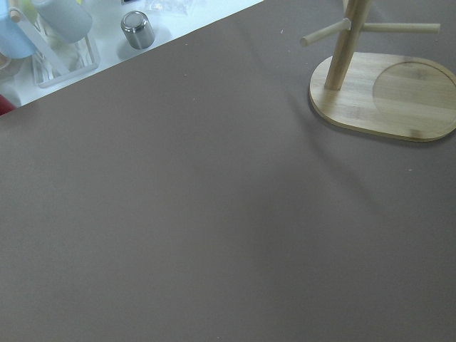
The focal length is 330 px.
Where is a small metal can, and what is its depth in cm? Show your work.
Location: (135, 24)
Edge pixels: (125, 35), (149, 25)
Span in the image = √((149 − 125)² + (35 − 25)²) = 26 px
Physical span ≈ 5.7 cm
Depth = focal length × physical span ÷ span in the image = 330 × 5.7 ÷ 26 = 72.3 cm
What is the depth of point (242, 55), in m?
0.541
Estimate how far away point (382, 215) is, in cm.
42.8
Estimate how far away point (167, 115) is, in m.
0.515
